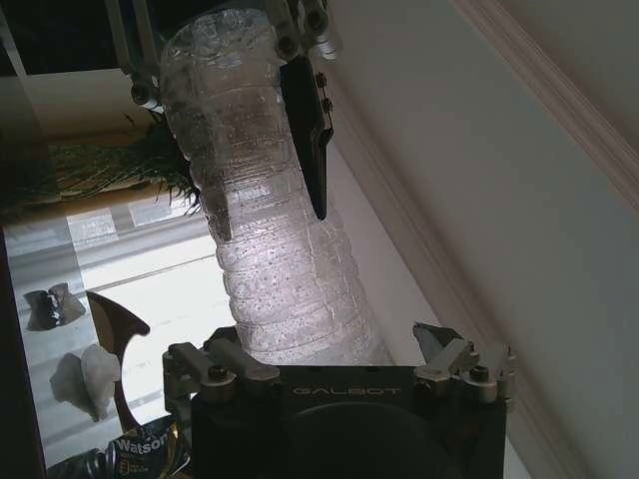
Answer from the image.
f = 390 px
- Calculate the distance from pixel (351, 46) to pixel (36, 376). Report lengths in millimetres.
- Approximately 2619 millimetres.
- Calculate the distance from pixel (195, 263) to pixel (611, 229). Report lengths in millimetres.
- Approximately 2374 millimetres.
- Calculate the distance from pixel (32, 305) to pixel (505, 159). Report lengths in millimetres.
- Approximately 1853 millimetres.
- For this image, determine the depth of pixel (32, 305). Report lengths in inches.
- Maybe 14.8 inches.
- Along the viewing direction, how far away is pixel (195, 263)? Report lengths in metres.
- The camera is 2.769 metres from pixel (195, 263).
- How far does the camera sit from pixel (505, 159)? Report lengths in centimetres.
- It's 176.8 centimetres away.
